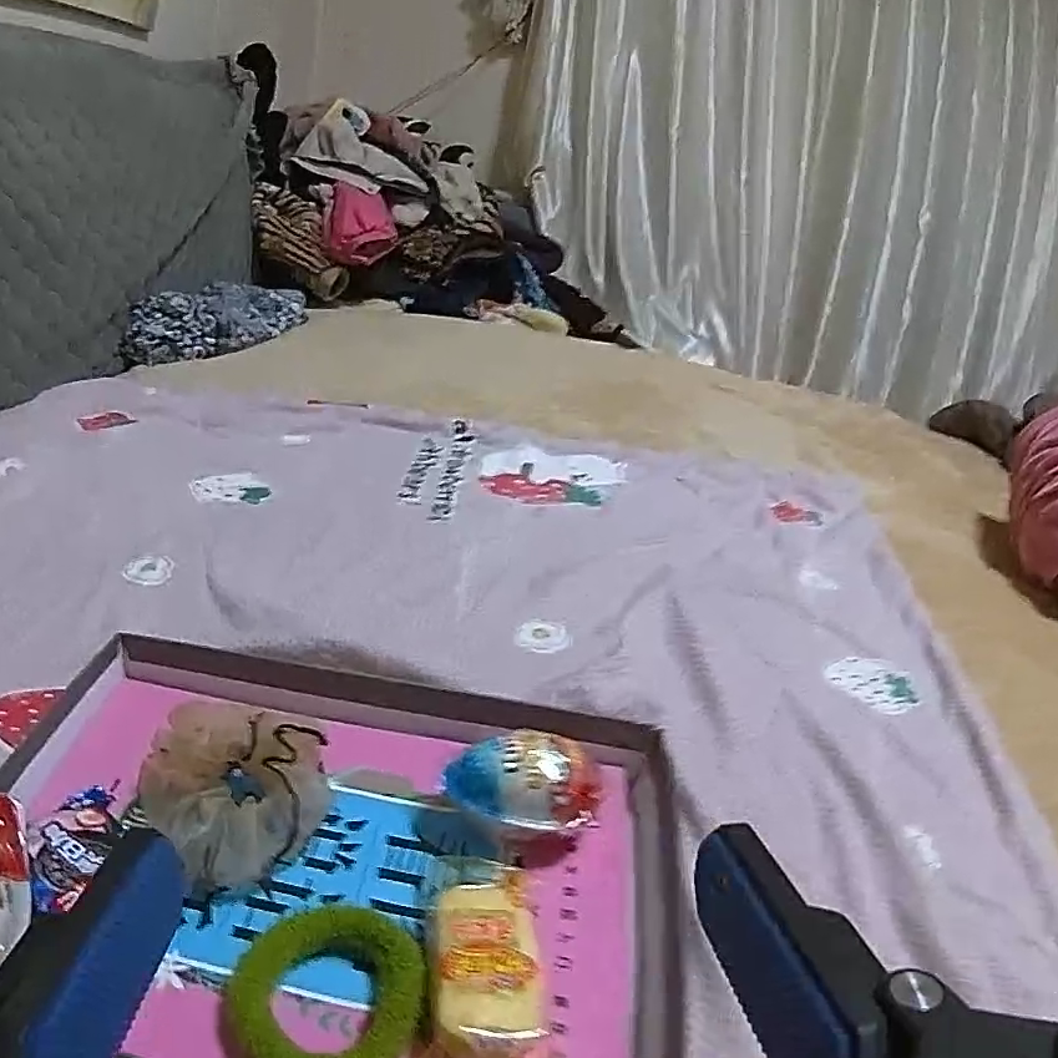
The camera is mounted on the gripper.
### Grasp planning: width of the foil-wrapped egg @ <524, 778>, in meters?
Best guess: 0.044 m.

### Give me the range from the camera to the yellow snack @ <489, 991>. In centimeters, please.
It's 25.2 cm away.

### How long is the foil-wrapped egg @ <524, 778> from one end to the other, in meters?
That's around 0.067 m.

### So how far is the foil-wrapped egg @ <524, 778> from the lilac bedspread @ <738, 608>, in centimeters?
approx 29.2 cm

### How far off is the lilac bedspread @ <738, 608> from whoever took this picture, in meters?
It's 0.538 m away.

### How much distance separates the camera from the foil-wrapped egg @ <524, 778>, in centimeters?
Around 32.4 cm.

